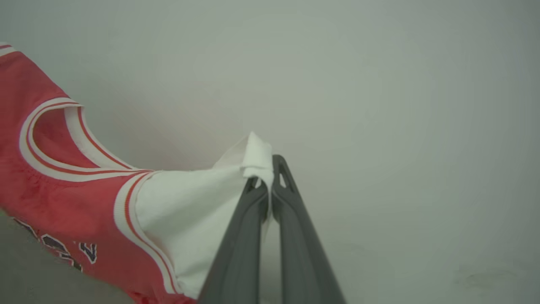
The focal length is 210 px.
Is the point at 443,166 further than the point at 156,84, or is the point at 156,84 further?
the point at 156,84

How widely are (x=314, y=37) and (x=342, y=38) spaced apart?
3.5 cm

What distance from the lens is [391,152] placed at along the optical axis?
0.288 m

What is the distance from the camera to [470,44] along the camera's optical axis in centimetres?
23.7

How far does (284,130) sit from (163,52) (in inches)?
9.35

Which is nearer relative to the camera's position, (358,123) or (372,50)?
(372,50)

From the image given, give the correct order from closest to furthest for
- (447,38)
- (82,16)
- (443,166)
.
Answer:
1. (447,38)
2. (443,166)
3. (82,16)

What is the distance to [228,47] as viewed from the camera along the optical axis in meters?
0.303

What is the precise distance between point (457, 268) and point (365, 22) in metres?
0.405

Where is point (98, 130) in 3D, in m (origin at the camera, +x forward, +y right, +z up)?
(0.430, -0.364, 0.039)

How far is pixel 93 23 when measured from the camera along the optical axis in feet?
1.161

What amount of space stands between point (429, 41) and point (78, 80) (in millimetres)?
605

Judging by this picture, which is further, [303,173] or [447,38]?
[303,173]

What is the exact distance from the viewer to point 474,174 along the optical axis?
266mm

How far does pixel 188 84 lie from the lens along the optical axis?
1.117 feet

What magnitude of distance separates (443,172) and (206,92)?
1.218 feet

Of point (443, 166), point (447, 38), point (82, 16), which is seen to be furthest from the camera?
point (82, 16)

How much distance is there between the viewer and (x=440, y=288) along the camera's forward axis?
334 mm

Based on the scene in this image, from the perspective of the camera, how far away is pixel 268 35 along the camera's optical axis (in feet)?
0.927

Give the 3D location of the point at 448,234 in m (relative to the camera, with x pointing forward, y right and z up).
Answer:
(0.302, 0.277, -0.131)

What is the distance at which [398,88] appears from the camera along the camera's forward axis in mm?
260

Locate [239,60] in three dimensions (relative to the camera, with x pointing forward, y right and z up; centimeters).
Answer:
(30.5, -4.2, 13.2)

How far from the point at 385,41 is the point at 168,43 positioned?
31.8cm
